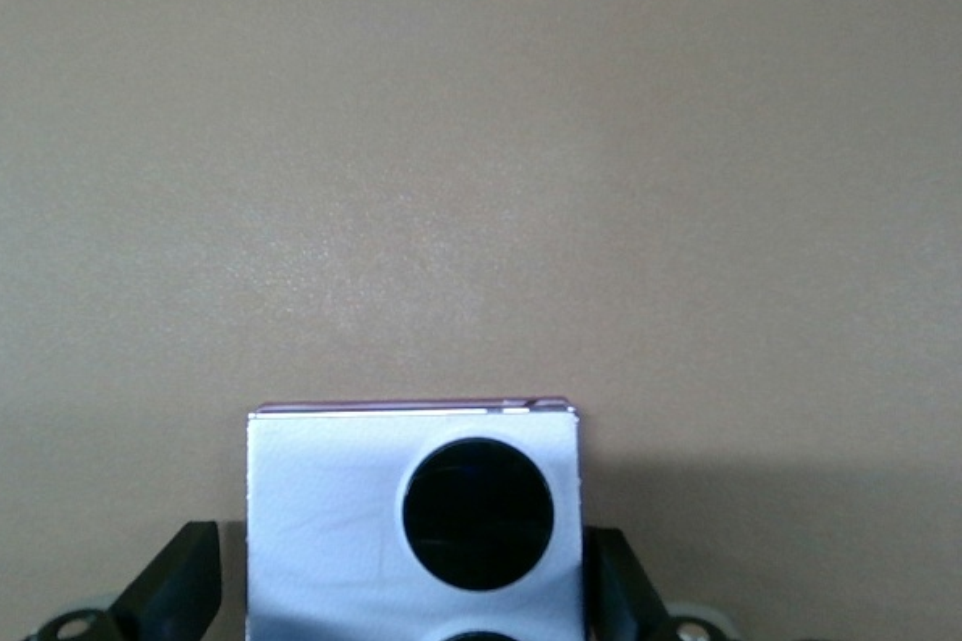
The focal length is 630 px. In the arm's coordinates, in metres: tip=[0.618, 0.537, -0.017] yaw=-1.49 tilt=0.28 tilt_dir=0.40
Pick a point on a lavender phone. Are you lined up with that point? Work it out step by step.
Lavender phone: at (341, 554)
Where the gripper would land: (408, 541)
Gap right in the image ≈ -0.010 m
Gap up in the image ≈ 0.003 m
Image right, in the arm's axes = (cos(yaw), sin(yaw)) = (cos(-1.49), sin(-1.49)) = (0.081, -0.997)
Image up, in the arm's axes = (-sin(yaw), cos(yaw)) = (0.997, 0.081)
Move = gap right · image right + gap up · image up = -0.010 · (0.081, -0.997) + 0.003 · (0.997, 0.081) = (0.002, 0.010) m
Goal = tip + move = (0.618, 0.537) + (0.002, 0.010) = (0.620, 0.547) m
Distance to move = √(0.002² + 0.010²) = 0.010 m
Lined up (within 0.02 m)? 0.010 < 0.02, so yes
